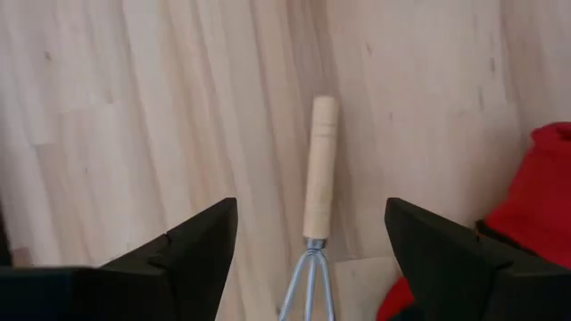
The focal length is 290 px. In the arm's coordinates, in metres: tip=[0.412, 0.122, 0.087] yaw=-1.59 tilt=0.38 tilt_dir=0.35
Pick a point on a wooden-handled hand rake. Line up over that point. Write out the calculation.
Wooden-handled hand rake: at (320, 169)
Going straight down, the gripper lands at: (322, 191)
Error right in the image ≈ 0.000 m
Error up in the image ≈ 0.014 m
Image right, in the arm's axes = (cos(yaw), sin(yaw)) = (cos(-1.59), sin(-1.59)) = (-0.019, -1.000)
Image up, in the arm's axes = (-sin(yaw), cos(yaw)) = (1.000, -0.019)
Move = error right × image right + error up × image up = 0.000 × (-0.019, -1.000) + 0.014 × (1.000, -0.019) = (0.014, 0.000) m
Goal = tip + move = (0.412, 0.122) + (0.014, 0.000) = (0.426, 0.122) m
Distance to move = √(0.014² + 0.000²) = 0.014 m
Lined up before moving (within 0.02 m)? 0.014 < 0.02, so yes
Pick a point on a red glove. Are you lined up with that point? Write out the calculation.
Red glove: at (535, 196)
Going straight down, the gripper lands at: (322, 191)
Error right in the image ≈ 0.116 m
Error up in the image ≈ 0.000 m
Image right, in the arm's axes = (cos(yaw), sin(yaw)) = (cos(-1.59), sin(-1.59)) = (-0.019, -1.000)
Image up, in the arm's axes = (-sin(yaw), cos(yaw)) = (1.000, -0.019)
Move = error right × image right + error up × image up = 0.116 × (-0.019, -1.000) + 0.000 × (1.000, -0.019) = (-0.002, -0.116) m
Goal = tip + move = (0.412, 0.122) + (-0.002, -0.116) = (0.410, 0.006) m
Distance to move = √((-0.002)² + (-0.116)²) = 0.116 m
Lined up (within 0.02 m)? 0.116 ≥ 0.02, so no
